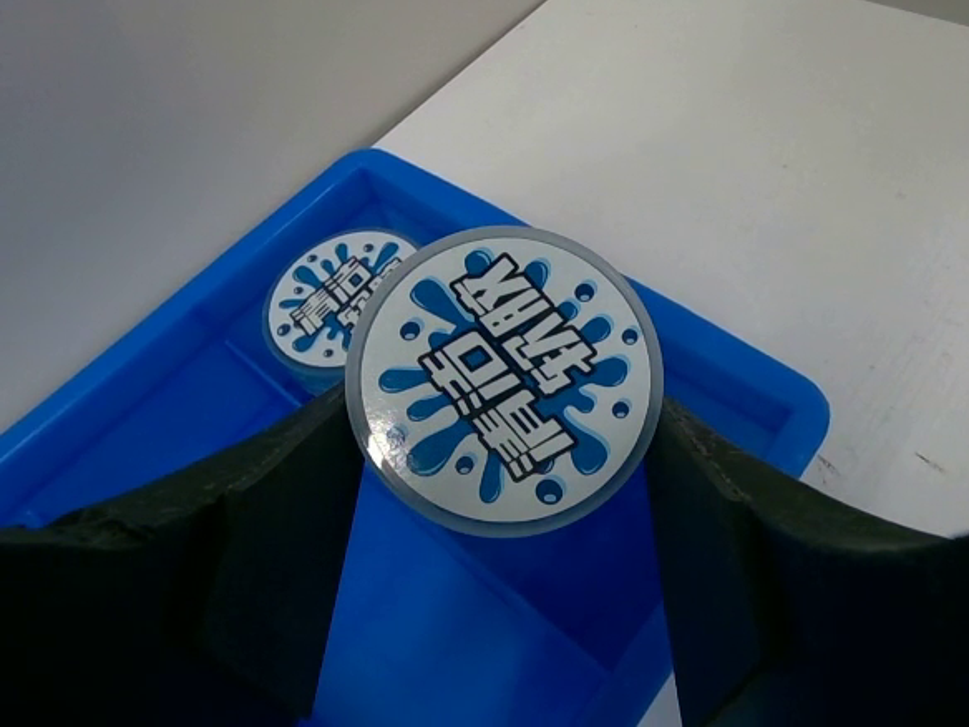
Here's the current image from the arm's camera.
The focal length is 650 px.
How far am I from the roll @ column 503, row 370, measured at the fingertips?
2.3 cm

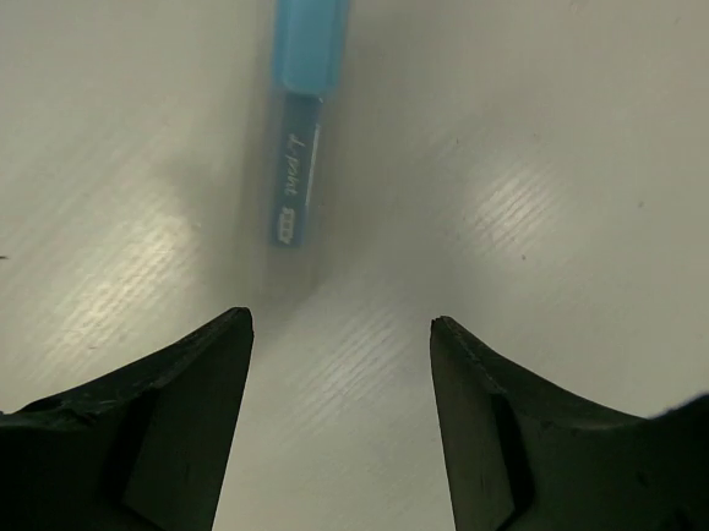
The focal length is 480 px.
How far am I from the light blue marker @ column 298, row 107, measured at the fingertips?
7.6 cm

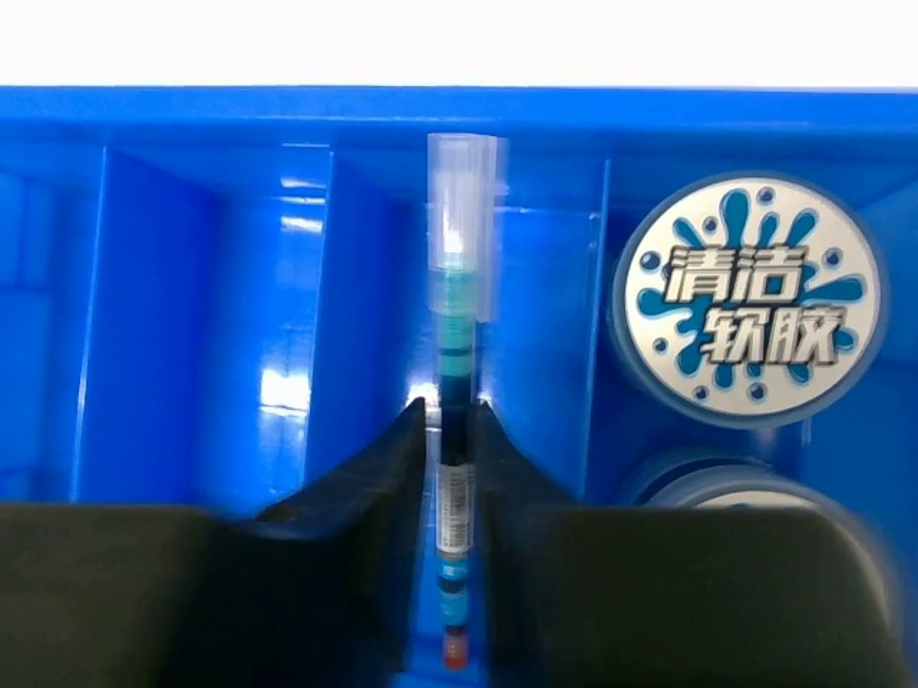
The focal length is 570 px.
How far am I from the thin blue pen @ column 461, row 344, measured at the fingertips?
2.7 cm

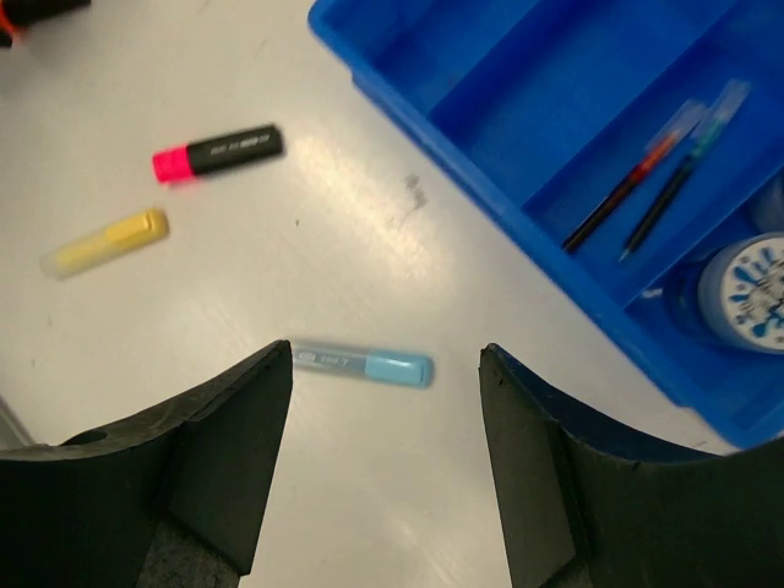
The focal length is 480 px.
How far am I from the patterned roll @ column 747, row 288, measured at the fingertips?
21.2 cm

